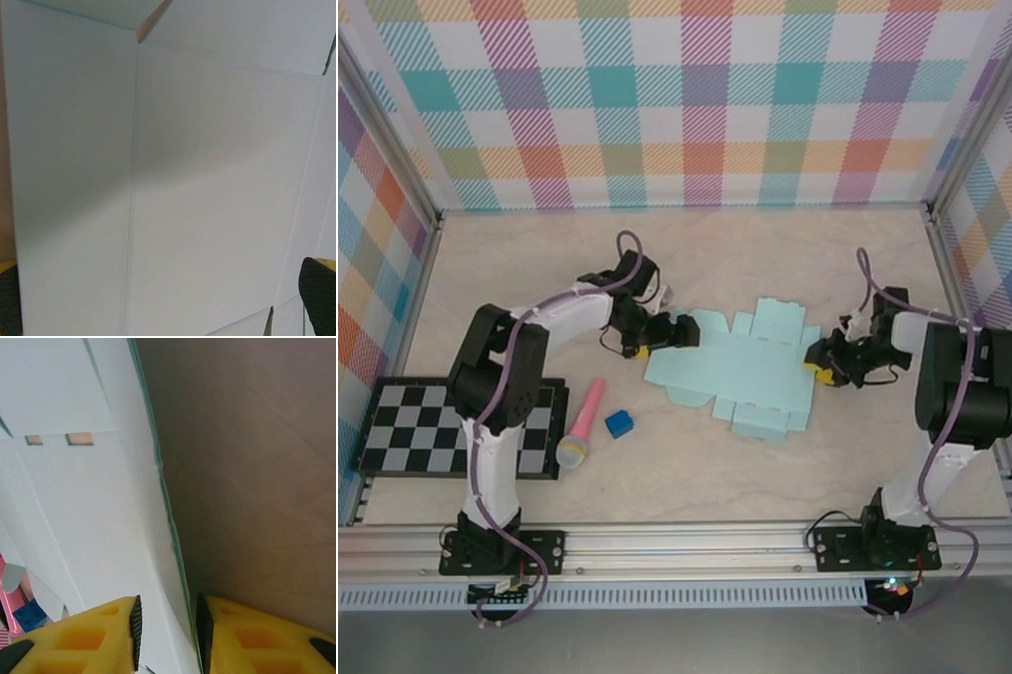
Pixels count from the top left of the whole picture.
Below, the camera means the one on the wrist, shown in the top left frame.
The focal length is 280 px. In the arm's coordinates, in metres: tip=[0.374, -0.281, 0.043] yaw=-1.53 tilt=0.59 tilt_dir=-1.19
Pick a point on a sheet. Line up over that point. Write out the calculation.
Sheet: pixel (225, 176)
Going straight down, the gripper lands at: (143, 249)
Gap right in the picture ≈ 0.042 m
Gap up in the picture ≈ 0.023 m
Picture right, in the arm's axes = (cos(yaw), sin(yaw)) = (cos(-1.53), sin(-1.53)) = (0.041, -0.999)
Picture up, in the arm's axes = (-sin(yaw), cos(yaw)) = (0.999, 0.041)
Move = gap right × picture right + gap up × picture up = 0.042 × (0.041, -0.999) + 0.023 × (0.999, 0.041) = (0.025, -0.041) m
New position = tip + move = (0.374, -0.281) + (0.025, -0.041) = (0.399, -0.322) m
Distance to move = √(0.025² + (-0.041)²) = 0.048 m
Lined up before moving (within 0.02 m)? 0.048 ≥ 0.02, so no
